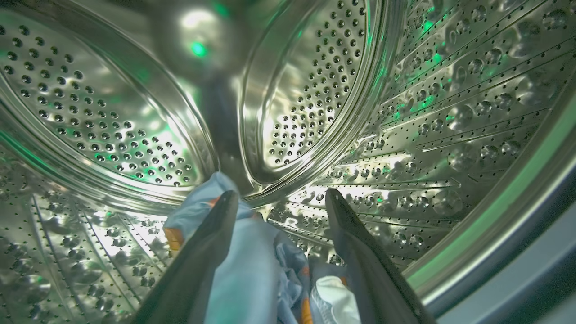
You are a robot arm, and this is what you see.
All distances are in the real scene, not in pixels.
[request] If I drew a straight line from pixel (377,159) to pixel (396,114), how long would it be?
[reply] Approx. 0.068 metres
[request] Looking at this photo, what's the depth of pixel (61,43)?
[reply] Approx. 0.242 metres
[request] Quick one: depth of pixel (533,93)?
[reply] Approx. 0.173 metres
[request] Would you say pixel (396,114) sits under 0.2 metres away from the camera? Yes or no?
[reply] No
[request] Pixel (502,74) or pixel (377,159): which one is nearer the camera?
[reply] Pixel (502,74)
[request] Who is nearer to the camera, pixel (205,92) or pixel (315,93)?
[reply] Pixel (205,92)
